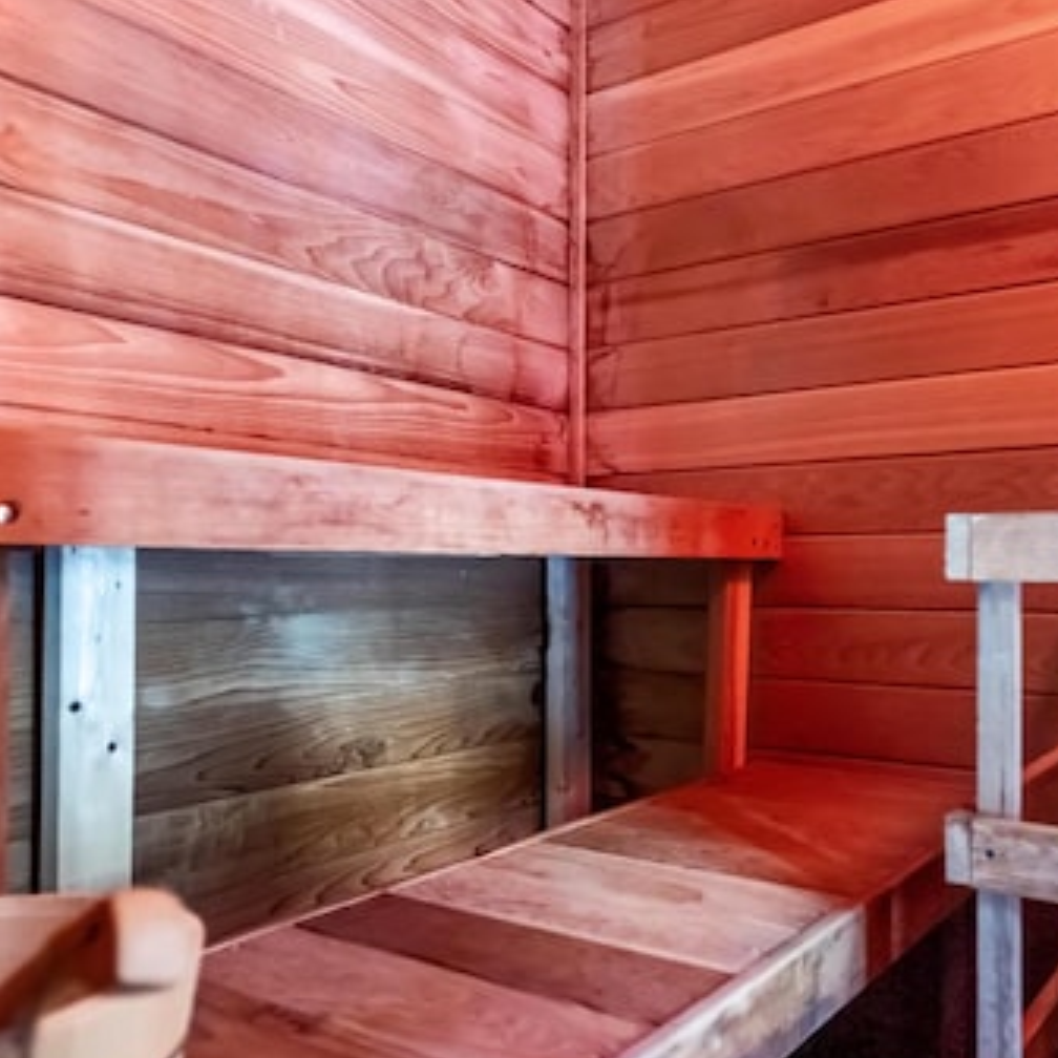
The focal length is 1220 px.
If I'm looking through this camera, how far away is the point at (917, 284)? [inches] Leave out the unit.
61.3
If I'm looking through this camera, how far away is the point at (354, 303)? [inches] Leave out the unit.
58.3
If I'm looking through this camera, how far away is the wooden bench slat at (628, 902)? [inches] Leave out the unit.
42.2
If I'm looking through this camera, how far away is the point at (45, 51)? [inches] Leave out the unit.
44.3
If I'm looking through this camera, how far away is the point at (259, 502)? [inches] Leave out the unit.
36.0
